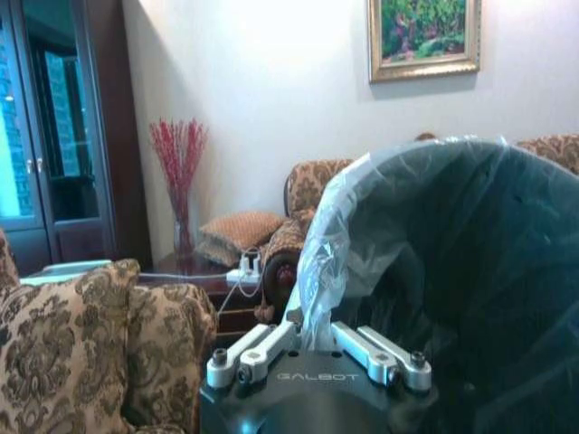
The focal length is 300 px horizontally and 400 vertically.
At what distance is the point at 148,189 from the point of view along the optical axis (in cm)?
229.0

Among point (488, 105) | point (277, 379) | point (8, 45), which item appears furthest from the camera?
point (488, 105)

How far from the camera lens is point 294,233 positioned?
1541 millimetres

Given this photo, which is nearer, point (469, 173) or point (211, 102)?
point (469, 173)

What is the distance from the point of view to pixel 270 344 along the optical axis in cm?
14.6

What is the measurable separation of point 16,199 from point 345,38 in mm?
2392

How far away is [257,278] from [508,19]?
220.9cm

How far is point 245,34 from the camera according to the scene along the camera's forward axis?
214.3 centimetres

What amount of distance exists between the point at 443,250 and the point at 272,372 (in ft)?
0.59

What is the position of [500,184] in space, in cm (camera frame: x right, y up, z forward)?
(15.6, 1.9, 22.0)

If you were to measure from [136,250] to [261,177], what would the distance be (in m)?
1.00

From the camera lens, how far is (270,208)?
7.389 ft

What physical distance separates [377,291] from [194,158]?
2.13 metres

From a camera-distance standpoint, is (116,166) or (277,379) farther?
(116,166)

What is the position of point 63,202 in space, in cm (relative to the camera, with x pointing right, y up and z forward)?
(-153.9, 8.1, 193.6)

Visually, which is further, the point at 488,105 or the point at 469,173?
the point at 488,105

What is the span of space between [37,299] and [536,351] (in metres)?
1.12

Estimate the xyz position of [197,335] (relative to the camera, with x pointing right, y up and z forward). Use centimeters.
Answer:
(-29.8, -27.2, 90.1)

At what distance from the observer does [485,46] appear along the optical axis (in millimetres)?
2088

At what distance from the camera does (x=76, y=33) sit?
5.819 ft

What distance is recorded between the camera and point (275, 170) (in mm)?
2229

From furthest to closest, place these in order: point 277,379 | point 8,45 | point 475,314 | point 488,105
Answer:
point 488,105 > point 8,45 > point 475,314 > point 277,379

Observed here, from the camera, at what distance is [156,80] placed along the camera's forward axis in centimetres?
220.2
